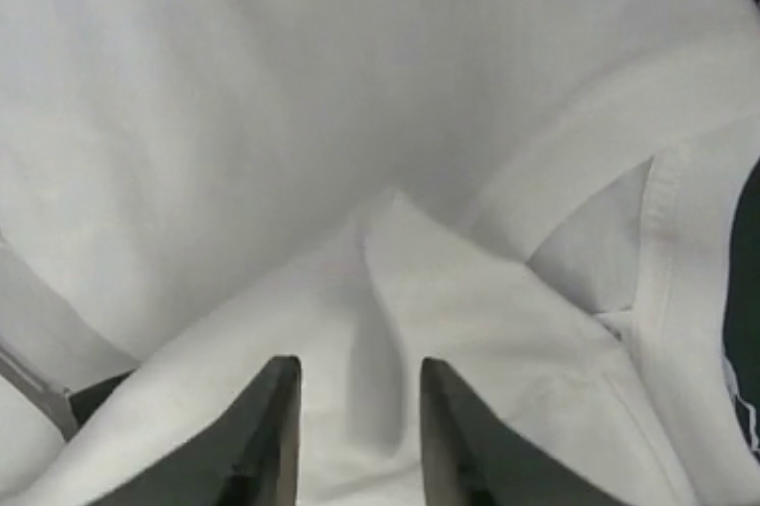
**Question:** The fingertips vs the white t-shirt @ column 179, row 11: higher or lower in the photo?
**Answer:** lower

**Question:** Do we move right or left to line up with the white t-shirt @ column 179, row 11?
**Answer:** left

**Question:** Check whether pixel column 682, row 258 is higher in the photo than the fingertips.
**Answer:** yes

